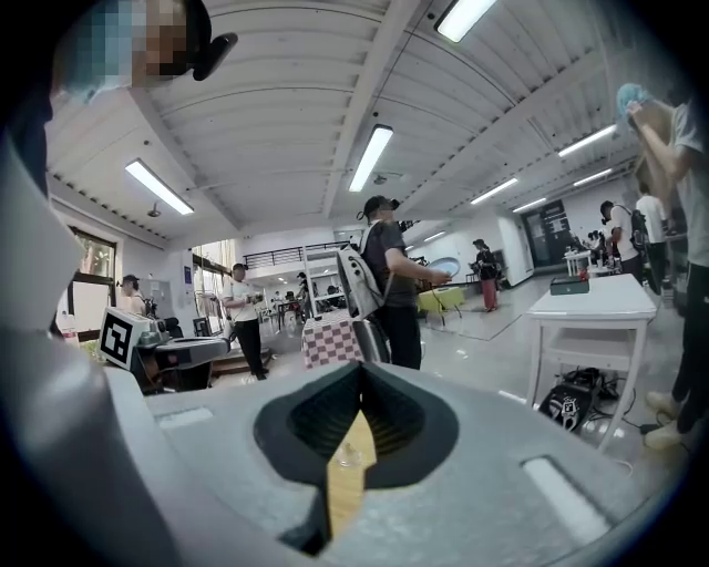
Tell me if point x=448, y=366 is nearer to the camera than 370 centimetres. yes
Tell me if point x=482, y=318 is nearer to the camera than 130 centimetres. no
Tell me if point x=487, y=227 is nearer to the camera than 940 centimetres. yes
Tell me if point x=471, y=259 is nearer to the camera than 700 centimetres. yes
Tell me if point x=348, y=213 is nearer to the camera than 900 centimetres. yes
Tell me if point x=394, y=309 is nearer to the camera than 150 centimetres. yes
